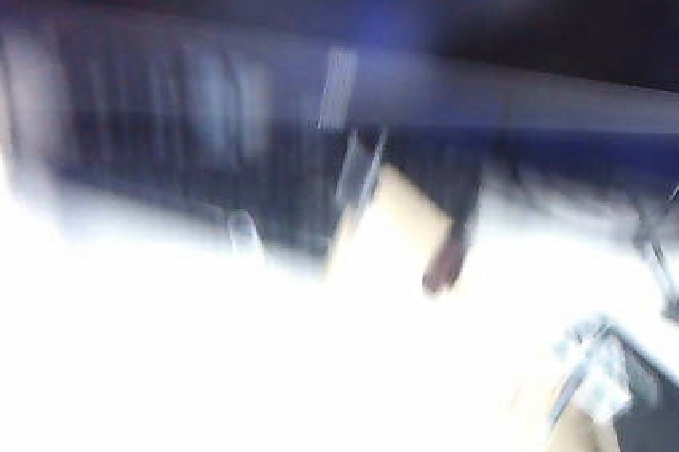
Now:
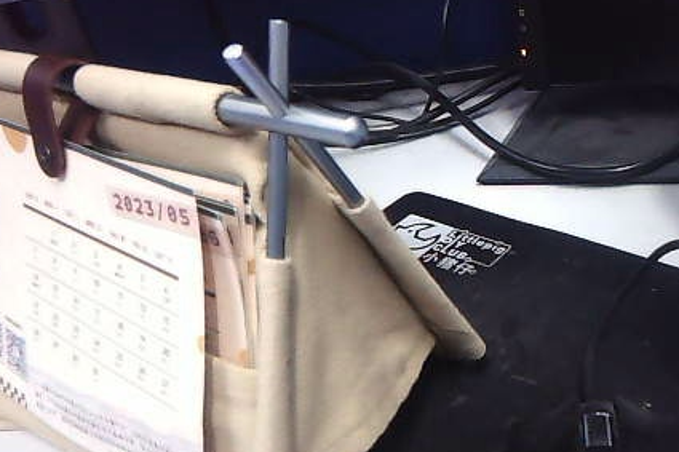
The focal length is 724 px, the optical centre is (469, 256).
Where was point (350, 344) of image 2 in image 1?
out of view
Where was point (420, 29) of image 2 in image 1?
[648, 159]
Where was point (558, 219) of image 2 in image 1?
out of view
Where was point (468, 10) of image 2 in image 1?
out of view
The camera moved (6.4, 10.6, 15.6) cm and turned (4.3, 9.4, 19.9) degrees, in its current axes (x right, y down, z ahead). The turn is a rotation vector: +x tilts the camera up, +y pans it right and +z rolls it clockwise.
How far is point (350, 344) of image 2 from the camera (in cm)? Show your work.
Match in image 1: out of view, so can't triangulate
Depth ≈ 23.1 cm
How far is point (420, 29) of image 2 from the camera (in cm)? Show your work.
Match in image 1: (648, 159)
Lens distortion: small
With the camera's turn undone = (648, 159) rotated by (-4.3, -9.4, -19.9) degrees = (494, 181)
Disparity in y = 181 - 29 = 152 px
Pixels from centre = 181 - 256 = -75 px
Depth = (focal length * move down - pixels from centre * move ahead) / disparity = (724 * 10.6 - (-75) * 15.6) / 152 = (7674.4 - (-1170)) / 152 = 8844.4 / 152 = 58.2 cm
